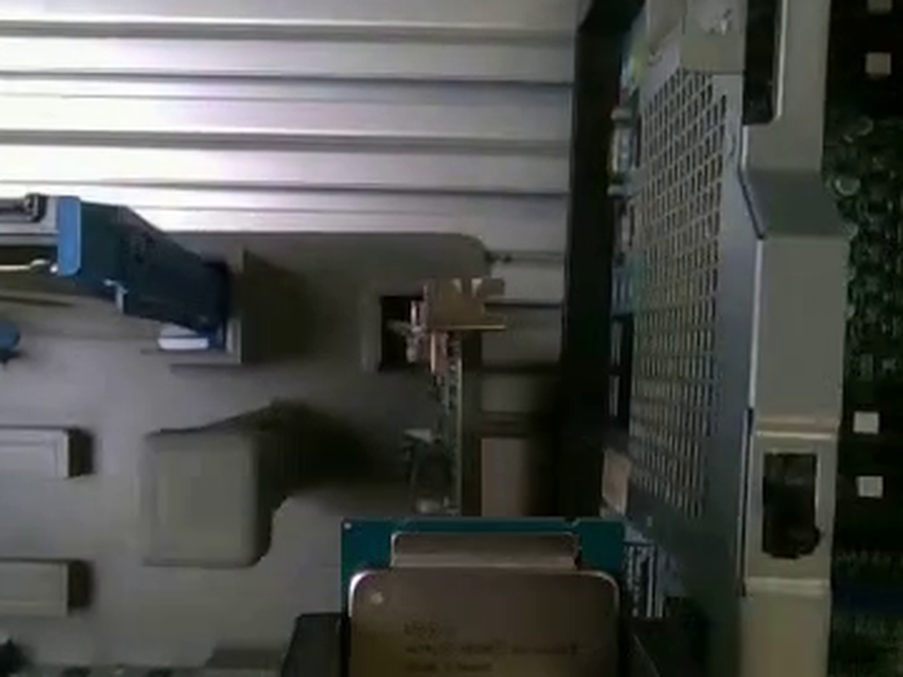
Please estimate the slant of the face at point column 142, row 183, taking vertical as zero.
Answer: 90°
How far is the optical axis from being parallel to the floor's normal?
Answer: 2°
